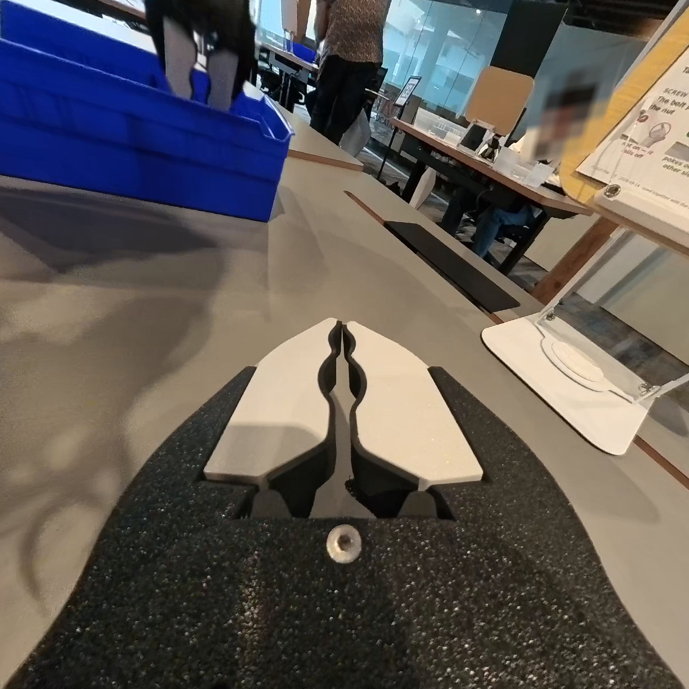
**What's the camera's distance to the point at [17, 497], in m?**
Around 0.120 m.

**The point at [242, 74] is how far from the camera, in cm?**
About 30.2 cm.

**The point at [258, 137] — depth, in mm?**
290 mm or so.

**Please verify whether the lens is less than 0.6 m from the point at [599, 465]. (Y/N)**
Y.

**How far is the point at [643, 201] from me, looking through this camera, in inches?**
Roughly 10.3 in.

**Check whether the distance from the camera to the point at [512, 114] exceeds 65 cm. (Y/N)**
Y.

